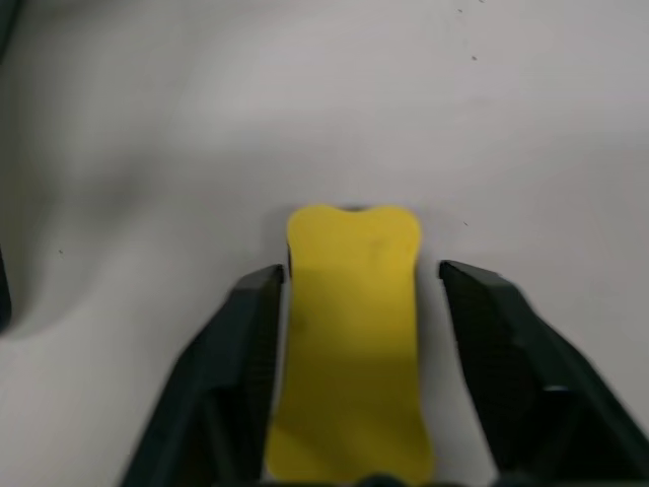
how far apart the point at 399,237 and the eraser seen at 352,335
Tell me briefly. About 30 mm.
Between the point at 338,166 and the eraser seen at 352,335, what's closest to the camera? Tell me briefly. The eraser seen at 352,335 is closer.
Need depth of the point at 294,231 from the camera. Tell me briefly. About 109 mm from the camera.
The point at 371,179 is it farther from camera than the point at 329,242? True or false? true
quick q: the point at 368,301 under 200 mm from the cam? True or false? true
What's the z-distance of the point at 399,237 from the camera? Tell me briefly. Depth: 109 mm.
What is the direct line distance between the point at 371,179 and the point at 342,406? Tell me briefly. It's about 73 mm.
